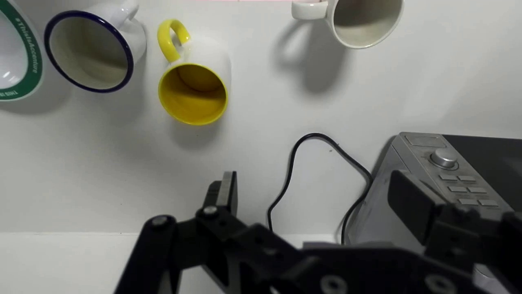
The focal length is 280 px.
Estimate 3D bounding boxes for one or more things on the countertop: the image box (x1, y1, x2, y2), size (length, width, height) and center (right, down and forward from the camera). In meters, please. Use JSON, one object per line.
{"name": "yellow and white mug", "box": [157, 19, 231, 125], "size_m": [0.123, 0.083, 0.097], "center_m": [-0.080, -0.101, 0.359]}

